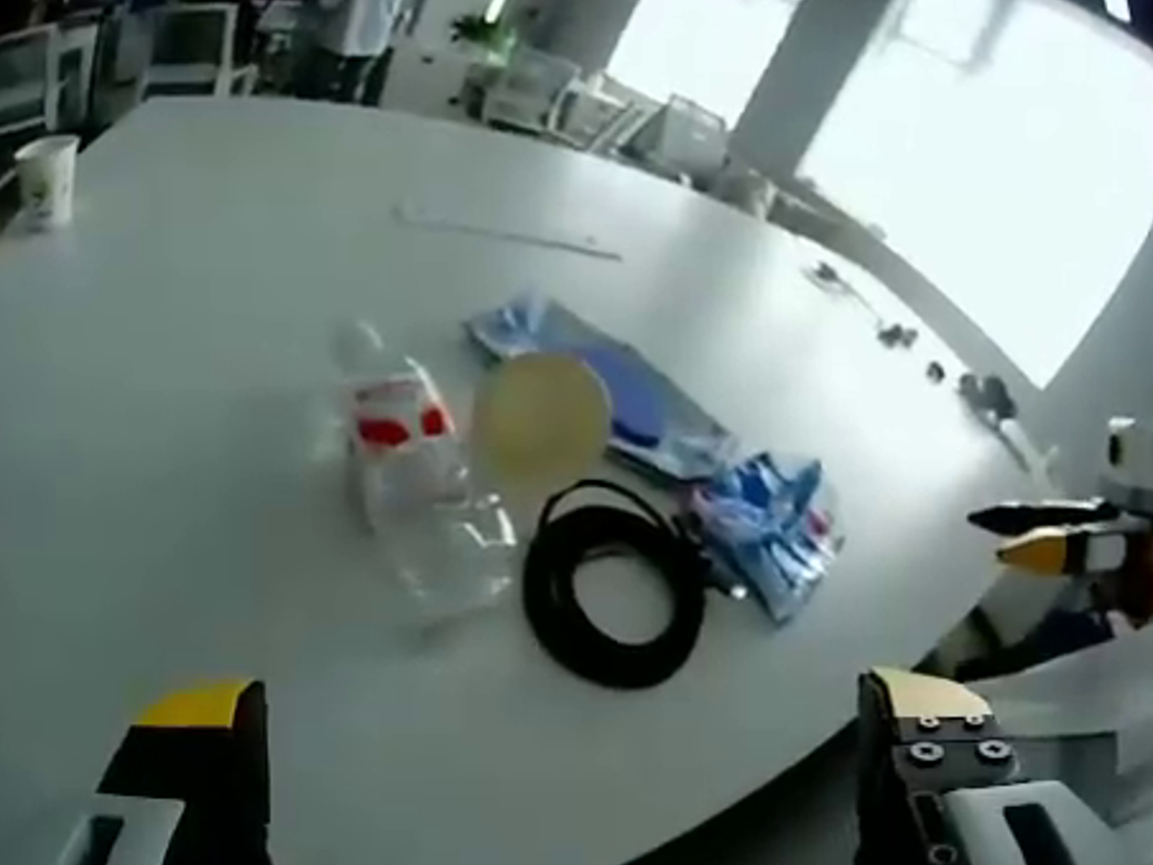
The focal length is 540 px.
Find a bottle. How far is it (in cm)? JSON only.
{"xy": [440, 526], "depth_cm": 27.1}
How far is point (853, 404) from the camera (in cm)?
64.3
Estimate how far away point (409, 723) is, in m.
0.20
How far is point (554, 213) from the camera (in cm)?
71.2
